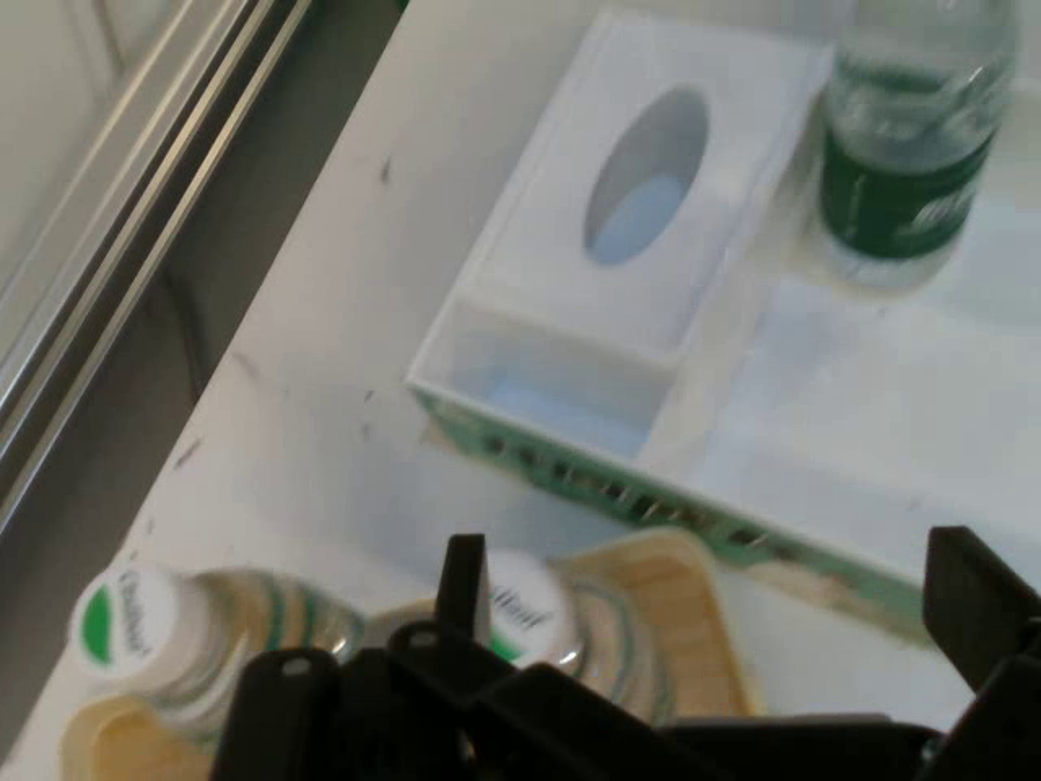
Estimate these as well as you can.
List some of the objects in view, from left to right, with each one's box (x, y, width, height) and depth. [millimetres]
1. wooden tray: [62, 529, 701, 252], 419 mm
2. plastic water bottle: [68, 563, 295, 185], 260 mm
3. white tissue box organizer: [408, 11, 513, 624], 387 mm
4. glass bottle with white cap: [488, 550, 185, 174], 257 mm
5. plastic water bottle: [821, 0, 197, 288], 332 mm

